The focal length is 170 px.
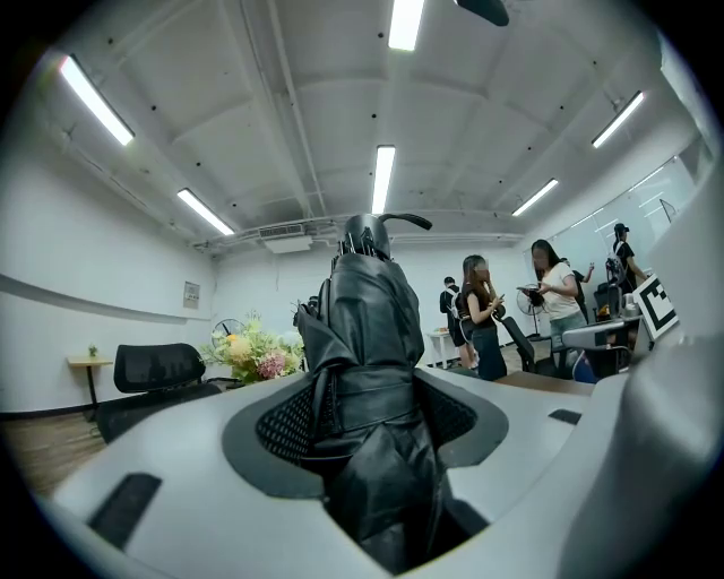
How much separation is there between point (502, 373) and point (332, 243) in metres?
3.289

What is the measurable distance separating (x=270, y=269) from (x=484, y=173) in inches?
190.87

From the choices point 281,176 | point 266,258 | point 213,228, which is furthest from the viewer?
point 266,258

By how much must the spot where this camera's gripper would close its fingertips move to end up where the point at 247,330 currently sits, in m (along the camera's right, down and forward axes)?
(-0.277, 0.046, 0.241)

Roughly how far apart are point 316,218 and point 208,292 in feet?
9.968

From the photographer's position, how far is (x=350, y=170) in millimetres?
2399

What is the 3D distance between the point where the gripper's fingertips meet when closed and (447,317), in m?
2.867

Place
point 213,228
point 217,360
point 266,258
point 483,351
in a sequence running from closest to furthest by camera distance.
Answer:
point 217,360
point 483,351
point 213,228
point 266,258

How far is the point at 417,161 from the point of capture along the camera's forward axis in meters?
2.393

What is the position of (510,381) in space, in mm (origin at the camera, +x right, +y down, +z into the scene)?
(625, 392, 529)

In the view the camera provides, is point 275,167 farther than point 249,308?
No

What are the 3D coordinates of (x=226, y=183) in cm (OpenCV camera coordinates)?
(-208.8, -162.6, 197.8)

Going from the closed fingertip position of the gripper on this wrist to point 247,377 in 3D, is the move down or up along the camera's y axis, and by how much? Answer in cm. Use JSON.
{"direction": "down", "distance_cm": 14.4}

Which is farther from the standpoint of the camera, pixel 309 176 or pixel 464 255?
pixel 464 255

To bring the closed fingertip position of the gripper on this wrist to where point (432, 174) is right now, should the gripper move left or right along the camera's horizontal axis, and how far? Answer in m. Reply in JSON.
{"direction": "right", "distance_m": 1.307}

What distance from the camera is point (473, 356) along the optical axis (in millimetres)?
2247

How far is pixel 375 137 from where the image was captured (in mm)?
1892

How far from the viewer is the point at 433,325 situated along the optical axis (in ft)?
10.706

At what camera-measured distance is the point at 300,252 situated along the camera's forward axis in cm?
355.6

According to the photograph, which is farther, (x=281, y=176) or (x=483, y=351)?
(x=281, y=176)

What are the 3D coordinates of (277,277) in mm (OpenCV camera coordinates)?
(-1788, -235, 3404)

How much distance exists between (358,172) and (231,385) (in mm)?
4484

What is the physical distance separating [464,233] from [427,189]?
1197 mm

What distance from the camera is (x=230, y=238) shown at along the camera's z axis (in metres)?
2.908

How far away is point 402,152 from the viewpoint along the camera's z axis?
220.3 cm

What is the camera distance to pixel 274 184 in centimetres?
230.2

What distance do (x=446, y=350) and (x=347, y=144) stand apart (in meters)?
3.849
